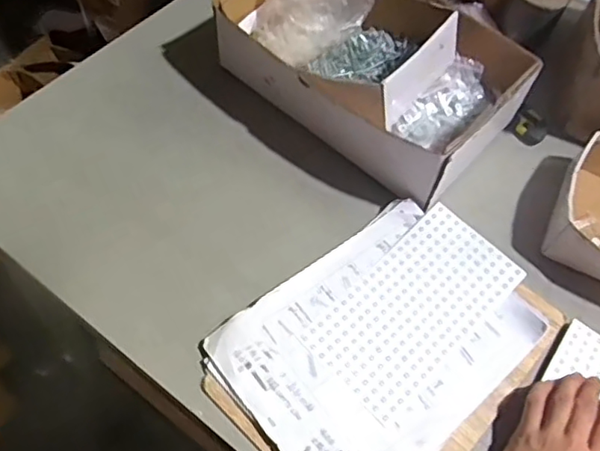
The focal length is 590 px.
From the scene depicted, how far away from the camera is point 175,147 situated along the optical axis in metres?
0.725

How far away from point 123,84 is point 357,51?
30.7 centimetres

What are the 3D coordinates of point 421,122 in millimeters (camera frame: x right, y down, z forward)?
(144, -123, 704)

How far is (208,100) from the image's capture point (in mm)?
772

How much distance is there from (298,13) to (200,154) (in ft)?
0.721

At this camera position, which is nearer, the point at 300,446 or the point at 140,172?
the point at 300,446

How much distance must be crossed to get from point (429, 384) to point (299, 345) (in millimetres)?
134

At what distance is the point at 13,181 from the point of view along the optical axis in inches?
25.85

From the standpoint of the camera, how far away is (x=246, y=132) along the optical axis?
753 millimetres

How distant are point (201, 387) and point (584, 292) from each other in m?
0.428

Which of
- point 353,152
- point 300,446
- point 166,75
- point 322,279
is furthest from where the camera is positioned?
point 166,75

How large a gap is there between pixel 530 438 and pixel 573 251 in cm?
21.9

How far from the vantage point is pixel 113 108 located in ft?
2.397

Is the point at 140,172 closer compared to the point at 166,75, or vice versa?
the point at 140,172

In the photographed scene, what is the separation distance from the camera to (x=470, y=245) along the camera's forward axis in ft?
2.174

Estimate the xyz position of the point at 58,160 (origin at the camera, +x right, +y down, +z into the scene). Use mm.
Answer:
(-279, -75, 676)

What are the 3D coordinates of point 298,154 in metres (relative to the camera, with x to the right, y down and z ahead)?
(-0.002, -0.091, 0.752)

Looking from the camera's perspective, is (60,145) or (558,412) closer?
(558,412)

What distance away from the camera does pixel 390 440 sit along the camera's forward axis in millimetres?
555

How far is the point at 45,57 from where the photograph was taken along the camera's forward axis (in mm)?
1634

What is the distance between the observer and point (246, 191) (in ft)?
2.342

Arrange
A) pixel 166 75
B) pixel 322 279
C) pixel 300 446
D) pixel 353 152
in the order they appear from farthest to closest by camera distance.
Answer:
pixel 166 75 > pixel 353 152 > pixel 322 279 > pixel 300 446

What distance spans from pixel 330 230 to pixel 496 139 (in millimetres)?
282
